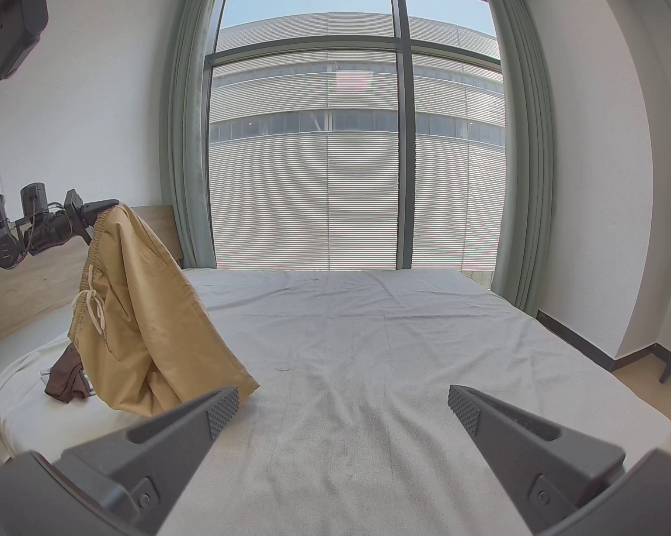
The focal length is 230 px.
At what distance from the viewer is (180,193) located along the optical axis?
1349 mm

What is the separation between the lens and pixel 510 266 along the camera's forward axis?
1.32 meters

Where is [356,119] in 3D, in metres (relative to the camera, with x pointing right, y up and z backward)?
(0.138, 1.020, -1.394)

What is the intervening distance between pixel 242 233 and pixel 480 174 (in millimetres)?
1732

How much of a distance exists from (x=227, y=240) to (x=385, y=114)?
1.44 metres

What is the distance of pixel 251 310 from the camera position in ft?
2.84

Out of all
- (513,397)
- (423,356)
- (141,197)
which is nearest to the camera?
(513,397)

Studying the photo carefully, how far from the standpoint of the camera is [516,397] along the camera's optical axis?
0.36 m

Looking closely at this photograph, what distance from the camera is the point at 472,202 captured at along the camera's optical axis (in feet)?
4.55

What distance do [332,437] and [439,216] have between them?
1446mm

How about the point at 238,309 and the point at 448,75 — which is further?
the point at 448,75

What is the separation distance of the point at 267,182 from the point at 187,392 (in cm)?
142.2

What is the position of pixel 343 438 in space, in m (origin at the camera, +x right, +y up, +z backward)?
(0.013, -0.302, -0.340)

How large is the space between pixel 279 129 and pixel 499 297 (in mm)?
1689

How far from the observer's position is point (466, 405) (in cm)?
7.7

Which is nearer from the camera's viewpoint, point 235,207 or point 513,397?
point 513,397

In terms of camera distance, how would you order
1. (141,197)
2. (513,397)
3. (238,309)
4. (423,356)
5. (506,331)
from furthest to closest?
(141,197)
(238,309)
(506,331)
(423,356)
(513,397)

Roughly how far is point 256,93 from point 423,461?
205.3cm

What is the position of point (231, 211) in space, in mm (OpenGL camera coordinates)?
(-756, 410, -1536)

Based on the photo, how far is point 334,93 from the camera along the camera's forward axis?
135.5 cm

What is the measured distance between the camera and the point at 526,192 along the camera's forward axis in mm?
1189

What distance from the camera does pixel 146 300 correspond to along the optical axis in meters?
0.34

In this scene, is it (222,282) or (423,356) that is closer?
(423,356)
